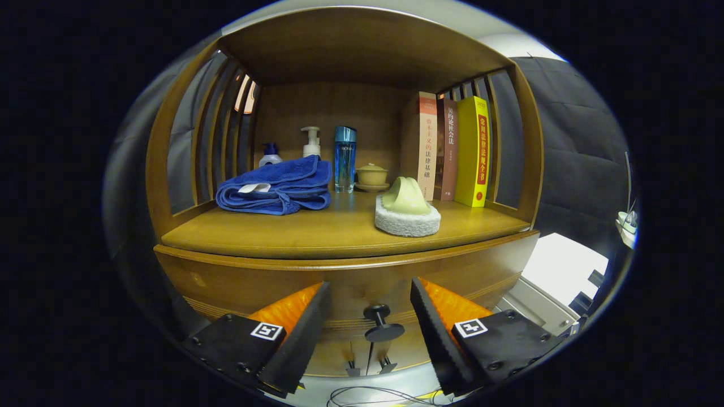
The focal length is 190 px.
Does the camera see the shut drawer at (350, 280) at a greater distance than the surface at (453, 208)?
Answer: No
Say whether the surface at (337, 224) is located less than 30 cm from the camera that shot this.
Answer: Yes
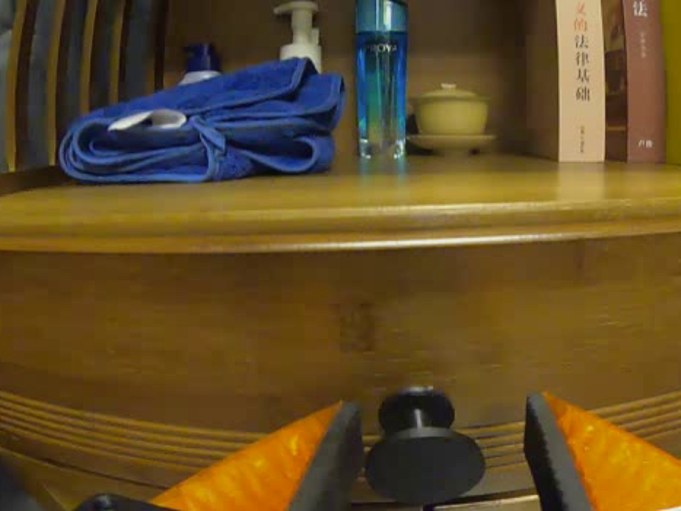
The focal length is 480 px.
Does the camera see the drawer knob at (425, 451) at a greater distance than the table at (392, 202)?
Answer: No
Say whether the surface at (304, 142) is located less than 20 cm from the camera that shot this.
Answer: No
